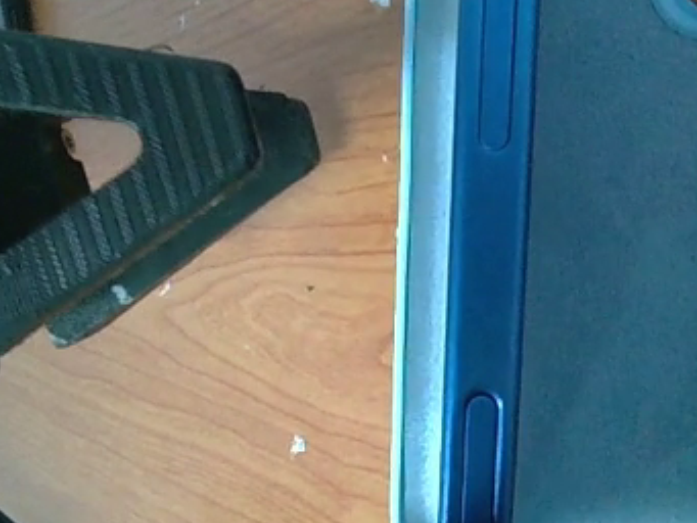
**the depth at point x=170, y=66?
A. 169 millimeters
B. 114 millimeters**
B

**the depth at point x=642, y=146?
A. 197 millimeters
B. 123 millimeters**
B

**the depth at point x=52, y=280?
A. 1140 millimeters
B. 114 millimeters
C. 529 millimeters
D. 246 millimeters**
B

